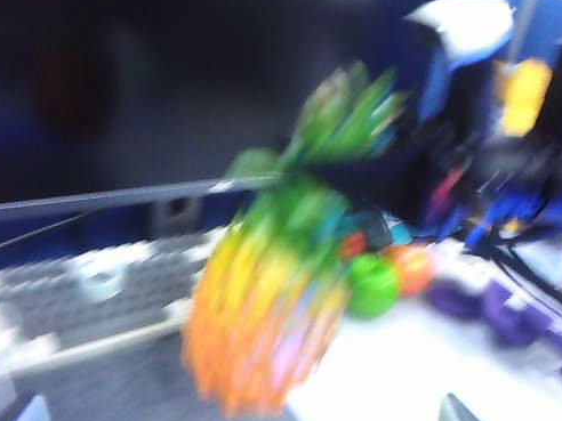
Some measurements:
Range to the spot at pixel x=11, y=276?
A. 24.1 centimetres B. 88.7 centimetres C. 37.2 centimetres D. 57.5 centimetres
D
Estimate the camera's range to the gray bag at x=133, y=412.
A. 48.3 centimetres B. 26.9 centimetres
A
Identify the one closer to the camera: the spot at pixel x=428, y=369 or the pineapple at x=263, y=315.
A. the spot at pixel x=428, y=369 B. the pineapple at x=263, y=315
B
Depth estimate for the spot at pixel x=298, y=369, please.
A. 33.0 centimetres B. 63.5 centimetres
A
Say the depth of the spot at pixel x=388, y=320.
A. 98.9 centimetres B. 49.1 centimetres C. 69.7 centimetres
C
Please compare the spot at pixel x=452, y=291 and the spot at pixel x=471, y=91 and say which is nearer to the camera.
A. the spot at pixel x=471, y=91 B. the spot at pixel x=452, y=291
A
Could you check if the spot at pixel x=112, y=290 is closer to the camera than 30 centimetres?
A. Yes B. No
B
